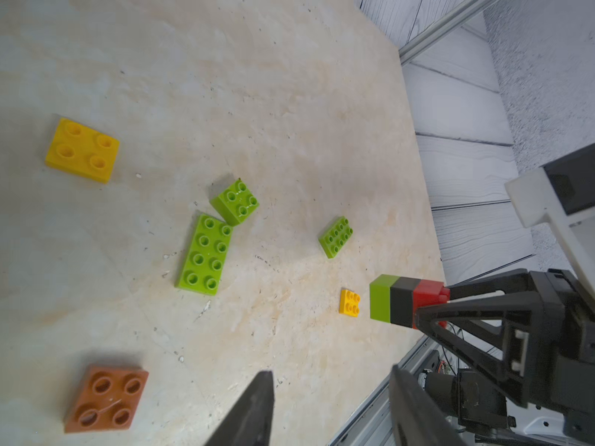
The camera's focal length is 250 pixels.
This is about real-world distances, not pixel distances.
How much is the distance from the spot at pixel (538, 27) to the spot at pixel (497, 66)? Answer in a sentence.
The distance of the spot at pixel (538, 27) from the spot at pixel (497, 66) is about 89 mm.
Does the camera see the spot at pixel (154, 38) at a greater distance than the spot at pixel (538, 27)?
nope
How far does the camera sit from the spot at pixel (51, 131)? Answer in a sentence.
In camera coordinates, the spot at pixel (51, 131) has a depth of 193 mm.
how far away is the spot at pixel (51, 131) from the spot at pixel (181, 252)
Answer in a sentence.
distance from the spot at pixel (181, 252) to the spot at pixel (51, 131) is roughly 111 mm
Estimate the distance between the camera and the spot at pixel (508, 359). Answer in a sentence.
The z-distance from the camera to the spot at pixel (508, 359) is 136 mm.
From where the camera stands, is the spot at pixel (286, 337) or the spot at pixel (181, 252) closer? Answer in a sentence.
When the spot at pixel (286, 337) and the spot at pixel (181, 252) are compared by distance to the camera, the closer is the spot at pixel (181, 252).
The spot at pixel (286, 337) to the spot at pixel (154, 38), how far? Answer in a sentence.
The direct distance between the spot at pixel (286, 337) and the spot at pixel (154, 38) works out to 303 mm.
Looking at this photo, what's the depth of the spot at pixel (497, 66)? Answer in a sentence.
The distance from the camera to the spot at pixel (497, 66) is 572 mm.
